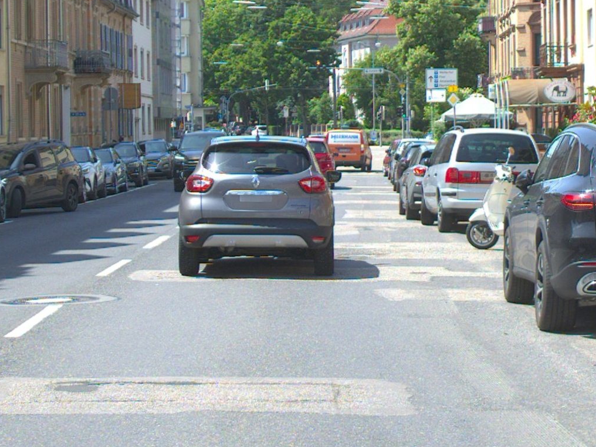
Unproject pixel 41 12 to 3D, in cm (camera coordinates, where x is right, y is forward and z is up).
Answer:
(-883, 6898, 721)

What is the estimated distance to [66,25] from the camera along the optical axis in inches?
2948

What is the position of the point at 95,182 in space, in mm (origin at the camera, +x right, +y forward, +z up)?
(-4709, 46735, 941)

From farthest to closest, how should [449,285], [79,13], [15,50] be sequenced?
[79,13]
[15,50]
[449,285]

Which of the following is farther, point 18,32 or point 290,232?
point 18,32

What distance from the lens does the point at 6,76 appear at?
62240 mm

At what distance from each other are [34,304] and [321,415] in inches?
319

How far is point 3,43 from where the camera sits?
61.4 metres

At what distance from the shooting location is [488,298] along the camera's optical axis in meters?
19.3

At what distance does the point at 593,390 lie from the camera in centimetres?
1252

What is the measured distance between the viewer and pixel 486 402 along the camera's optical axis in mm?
11992

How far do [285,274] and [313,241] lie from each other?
123 cm

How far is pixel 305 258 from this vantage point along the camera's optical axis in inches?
882

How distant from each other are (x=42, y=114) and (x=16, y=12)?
16.5 ft

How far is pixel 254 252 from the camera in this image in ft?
71.7

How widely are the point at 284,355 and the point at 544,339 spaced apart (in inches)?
88.7

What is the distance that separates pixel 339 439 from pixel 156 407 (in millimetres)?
1568

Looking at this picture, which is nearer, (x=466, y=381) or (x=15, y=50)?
(x=466, y=381)

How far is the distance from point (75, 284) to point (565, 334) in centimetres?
740

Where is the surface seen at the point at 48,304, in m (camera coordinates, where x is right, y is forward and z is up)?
(-2.39, 19.25, -0.77)

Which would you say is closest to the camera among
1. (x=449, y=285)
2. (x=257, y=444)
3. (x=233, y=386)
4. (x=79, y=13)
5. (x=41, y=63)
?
(x=257, y=444)

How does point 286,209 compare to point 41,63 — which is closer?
point 286,209

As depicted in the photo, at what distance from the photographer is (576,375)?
13310 millimetres
